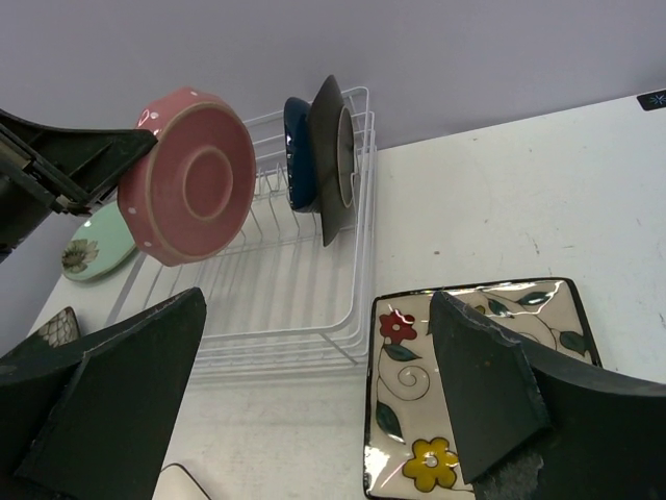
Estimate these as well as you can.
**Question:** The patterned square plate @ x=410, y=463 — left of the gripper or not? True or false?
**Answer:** False.

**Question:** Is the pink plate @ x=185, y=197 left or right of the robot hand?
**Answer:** left

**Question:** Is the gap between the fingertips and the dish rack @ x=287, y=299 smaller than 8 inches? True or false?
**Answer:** False.

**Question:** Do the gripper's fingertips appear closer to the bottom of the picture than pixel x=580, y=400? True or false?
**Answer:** False.

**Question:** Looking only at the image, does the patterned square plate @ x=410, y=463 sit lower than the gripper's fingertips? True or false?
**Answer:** True.

